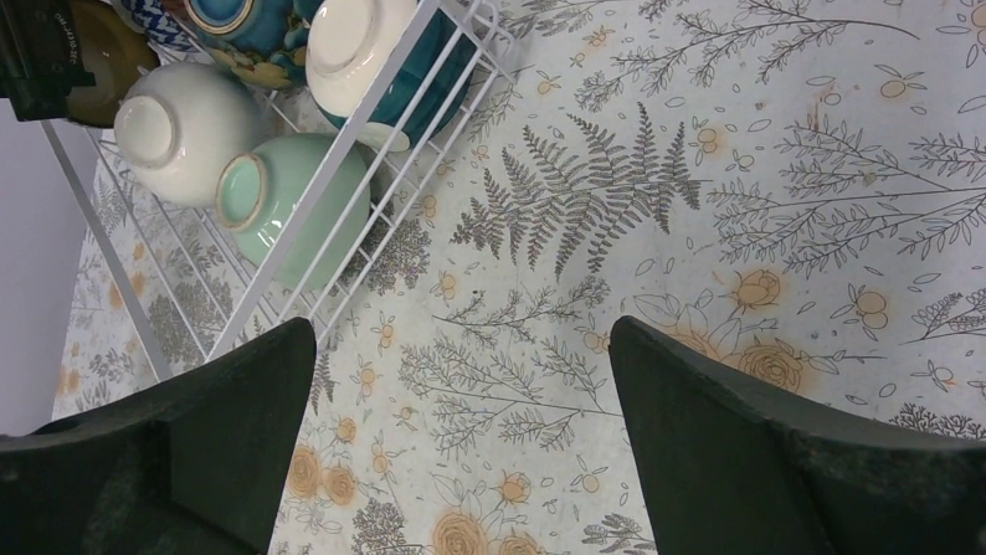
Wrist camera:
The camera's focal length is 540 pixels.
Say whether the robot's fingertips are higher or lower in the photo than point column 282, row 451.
higher
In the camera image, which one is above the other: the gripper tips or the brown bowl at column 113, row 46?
the brown bowl at column 113, row 46
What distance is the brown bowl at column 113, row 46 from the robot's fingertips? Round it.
43 cm
